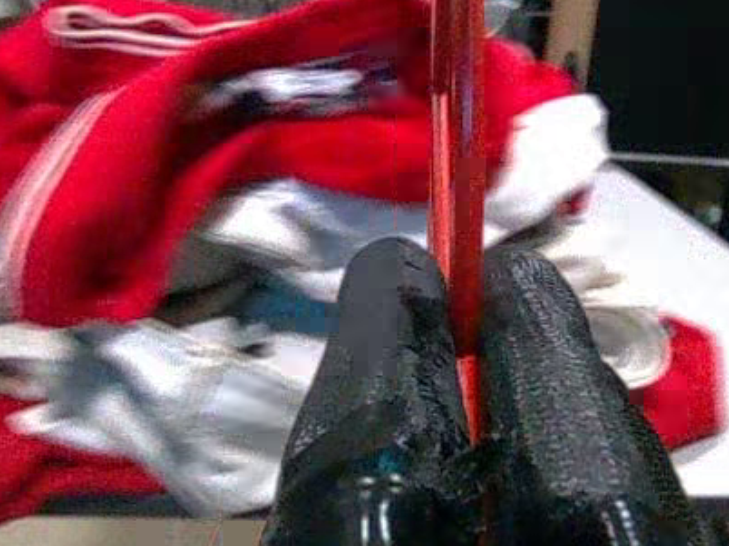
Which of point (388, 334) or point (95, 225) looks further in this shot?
point (95, 225)

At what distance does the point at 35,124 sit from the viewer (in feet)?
1.235

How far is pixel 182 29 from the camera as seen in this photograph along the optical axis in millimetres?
381

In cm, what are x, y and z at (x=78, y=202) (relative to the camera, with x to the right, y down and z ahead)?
(-10.6, -2.7, 27.4)

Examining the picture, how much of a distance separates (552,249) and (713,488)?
0.150m

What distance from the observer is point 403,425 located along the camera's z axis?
60 mm

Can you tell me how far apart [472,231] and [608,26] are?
98.0cm

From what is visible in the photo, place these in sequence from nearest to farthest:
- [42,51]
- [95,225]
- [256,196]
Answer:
[95,225] → [256,196] → [42,51]

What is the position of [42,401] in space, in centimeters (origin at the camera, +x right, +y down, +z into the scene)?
(-14.8, 5.9, 34.7)

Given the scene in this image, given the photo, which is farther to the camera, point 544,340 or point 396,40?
point 396,40

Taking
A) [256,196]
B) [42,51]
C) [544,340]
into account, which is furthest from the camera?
[42,51]

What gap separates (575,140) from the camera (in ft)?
1.162

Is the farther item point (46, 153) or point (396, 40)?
point (396, 40)

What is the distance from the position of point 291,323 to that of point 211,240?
0.222 ft

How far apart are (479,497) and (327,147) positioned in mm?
290

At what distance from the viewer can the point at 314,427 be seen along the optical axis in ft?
0.210

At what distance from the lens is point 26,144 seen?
378mm

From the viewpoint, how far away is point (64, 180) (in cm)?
27.7

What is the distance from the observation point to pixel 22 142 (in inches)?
14.93

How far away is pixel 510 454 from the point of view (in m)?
0.061

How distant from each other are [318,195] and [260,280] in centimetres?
6.2

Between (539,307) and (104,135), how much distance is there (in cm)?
24.8

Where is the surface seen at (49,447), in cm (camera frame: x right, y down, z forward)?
(-13.6, 7.5, 32.7)
